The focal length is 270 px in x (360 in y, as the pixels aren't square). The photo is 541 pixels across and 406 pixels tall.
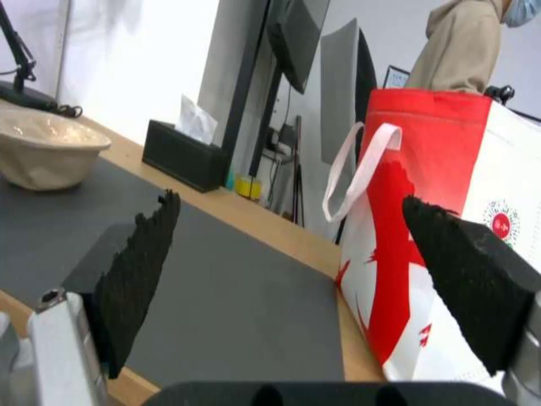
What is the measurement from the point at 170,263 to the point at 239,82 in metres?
0.750

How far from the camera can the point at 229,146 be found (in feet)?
3.560

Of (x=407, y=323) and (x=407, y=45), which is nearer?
(x=407, y=323)

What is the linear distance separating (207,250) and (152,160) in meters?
0.422

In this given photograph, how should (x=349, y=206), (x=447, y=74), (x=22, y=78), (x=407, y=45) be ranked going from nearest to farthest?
1. (x=349, y=206)
2. (x=22, y=78)
3. (x=447, y=74)
4. (x=407, y=45)

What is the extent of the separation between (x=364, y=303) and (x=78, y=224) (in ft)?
1.393

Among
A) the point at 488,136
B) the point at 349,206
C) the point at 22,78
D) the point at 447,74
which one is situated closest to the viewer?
the point at 488,136

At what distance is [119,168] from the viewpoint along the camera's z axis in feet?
2.124

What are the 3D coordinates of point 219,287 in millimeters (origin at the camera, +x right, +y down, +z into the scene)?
(-77, 93, 408)

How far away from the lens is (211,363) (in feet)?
0.969

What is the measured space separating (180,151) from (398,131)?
1.942 ft

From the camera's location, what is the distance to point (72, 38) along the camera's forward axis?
0.956m

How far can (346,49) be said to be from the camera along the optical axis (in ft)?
5.323

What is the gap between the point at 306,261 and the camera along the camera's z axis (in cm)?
62.3

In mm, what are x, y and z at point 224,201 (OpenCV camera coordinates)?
(-134, -7, 773)

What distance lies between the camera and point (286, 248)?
2.098ft

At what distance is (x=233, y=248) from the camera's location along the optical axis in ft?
1.726

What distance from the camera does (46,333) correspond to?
0.063 meters

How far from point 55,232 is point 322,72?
6.202ft

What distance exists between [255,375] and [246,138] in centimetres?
111.3

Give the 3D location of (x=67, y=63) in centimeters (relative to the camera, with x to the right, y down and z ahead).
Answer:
(-73.2, -38.0, 97.4)

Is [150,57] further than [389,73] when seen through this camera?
No

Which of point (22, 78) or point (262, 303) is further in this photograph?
point (22, 78)
